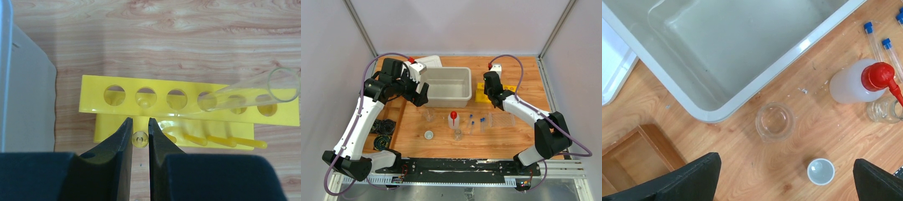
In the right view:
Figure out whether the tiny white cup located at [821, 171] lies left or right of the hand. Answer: right
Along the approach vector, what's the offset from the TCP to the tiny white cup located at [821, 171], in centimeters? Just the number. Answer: 12.0
